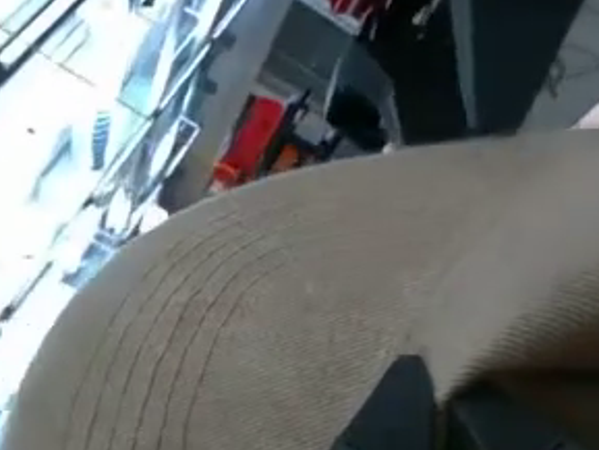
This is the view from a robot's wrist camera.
Give the 3D distance separating point (266, 336) and point (444, 42).
=> ~16.3 centimetres.
For this image, determine the depth of point (361, 363).
=> ~11.4 centimetres.
How far off is point (595, 249) from point (515, 432)?
=> ~3.7 centimetres.
Please compare point (266, 336) and point (388, 426) and say which is nearer to the camera.
=> Point (388, 426).
